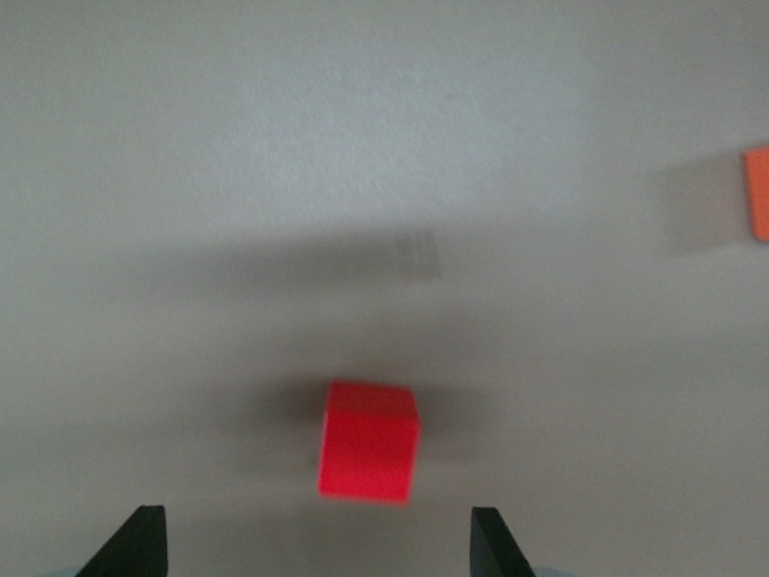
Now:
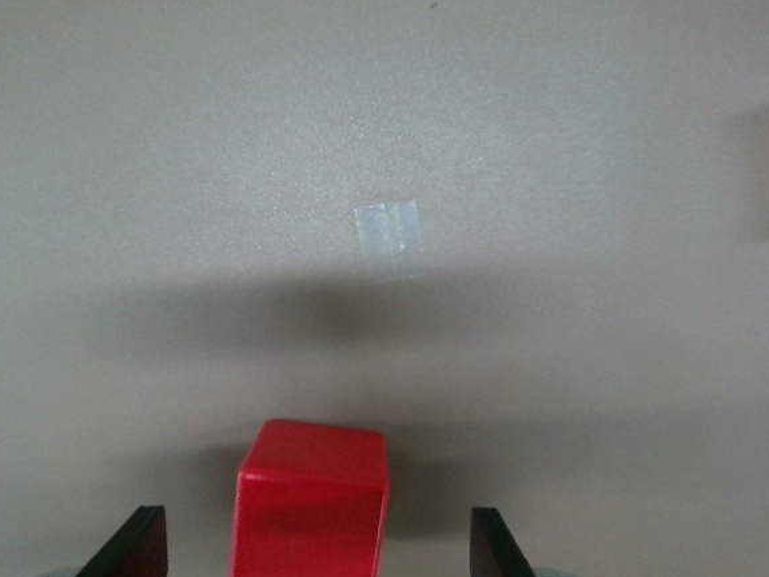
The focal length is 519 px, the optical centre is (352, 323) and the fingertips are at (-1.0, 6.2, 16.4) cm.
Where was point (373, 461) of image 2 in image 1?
[407, 404]
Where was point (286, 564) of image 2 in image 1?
[354, 467]
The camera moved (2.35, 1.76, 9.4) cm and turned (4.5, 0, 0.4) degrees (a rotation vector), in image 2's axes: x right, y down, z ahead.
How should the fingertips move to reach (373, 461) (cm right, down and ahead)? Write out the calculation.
Same point in image 1: (407, 404)
Lens distortion: small
Corrected for the turn = (407, 404) rotated by (-4.5, 0, -0.4) degrees = (409, 446)
Disparity in x = 409 − 373 = 36 px
Pixels from centre = 409 − 352 = 57 px
Depth = (focal length × move right − pixels from centre × move ahead) ÷ disparity = (519 × 2.35 − 57 × 9.4) ÷ 36 = (1219.65 − 535.8) ÷ 36 = 683.85 ÷ 36 = 19.0 cm
Right of the camera = (x − centre x) × depth ÷ focal length = (373 − 352) × 19.0 ÷ 519 = 0.8 cm
Down from the camera = (y − centre y) × depth ÷ focal length = (461 − 323) × 19.0 ÷ 519 = 5.1 cm
From the fingertips = (right, down, depth) − fingertips = (0.8, 5.1, 19.0) − (-1.0, 6.2, 16.4) = (1.8, -1.1, 2.6) cm
Between the fingers? no
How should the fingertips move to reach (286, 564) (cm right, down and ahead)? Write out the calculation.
Same point in image 1: (354, 467)
Lens distortion: small
Corrected for the turn = (354, 467) rotated by (-4.5, 0, -0.4) degrees = (355, 512)
Disparity in x = 355 − 286 = 69 px
Pixels from centre = 355 − 352 = 3 px
Depth = (focal length × move right − pixels from centre × move ahead) ÷ disparity = (519 × 2.35 − 3 × 9.4) ÷ 69 = (1219.65 − 28.2) ÷ 69 = 1191.45 ÷ 69 = 17.3 cm
Right of the camera = (x − centre x) × depth ÷ focal length = (286 − 352) × 17.3 ÷ 519 = -2.2 cm
Down from the camera = (y − centre y) × depth ÷ focal length = (564 − 323) × 17.3 ÷ 519 = 8.0 cm
From the fingertips = (right, down, depth) − fingertips = (-2.2, 8.0, 17.3) − (-1.0, 6.2, 16.4) = (-1.2, 1.8, 0.9) cm
Between the fingers? no
